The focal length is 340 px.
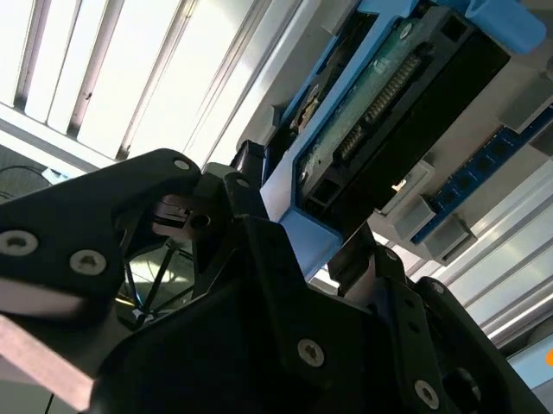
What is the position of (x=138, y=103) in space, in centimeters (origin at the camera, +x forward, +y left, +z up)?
(25.3, 10.1, 7.6)

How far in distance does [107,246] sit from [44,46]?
239mm

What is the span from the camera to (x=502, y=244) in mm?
312

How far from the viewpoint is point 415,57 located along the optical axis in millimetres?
91

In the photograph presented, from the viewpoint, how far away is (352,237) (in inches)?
5.04

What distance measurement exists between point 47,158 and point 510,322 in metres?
0.479

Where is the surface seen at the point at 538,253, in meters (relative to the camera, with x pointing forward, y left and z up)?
(0.317, -0.247, -0.045)

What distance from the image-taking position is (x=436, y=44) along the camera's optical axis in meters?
0.087

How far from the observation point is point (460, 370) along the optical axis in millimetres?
92

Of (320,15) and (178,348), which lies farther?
(320,15)

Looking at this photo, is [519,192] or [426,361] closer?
[426,361]

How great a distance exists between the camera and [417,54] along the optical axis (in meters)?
0.091

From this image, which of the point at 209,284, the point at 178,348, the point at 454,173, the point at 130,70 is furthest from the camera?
the point at 454,173

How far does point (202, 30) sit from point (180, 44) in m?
0.018

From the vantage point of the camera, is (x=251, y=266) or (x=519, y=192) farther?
(x=519, y=192)

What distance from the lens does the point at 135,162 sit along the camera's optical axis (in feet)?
0.312

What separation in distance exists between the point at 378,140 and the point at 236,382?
0.075 metres

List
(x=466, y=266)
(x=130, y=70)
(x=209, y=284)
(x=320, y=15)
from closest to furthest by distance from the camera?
(x=209, y=284)
(x=320, y=15)
(x=130, y=70)
(x=466, y=266)

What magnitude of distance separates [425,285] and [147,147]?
0.755ft

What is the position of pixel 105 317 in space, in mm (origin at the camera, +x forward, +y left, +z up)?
(64, 32, -21)

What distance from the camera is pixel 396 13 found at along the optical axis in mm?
112

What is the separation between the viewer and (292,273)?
0.081 m

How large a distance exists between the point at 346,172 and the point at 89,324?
0.078 m
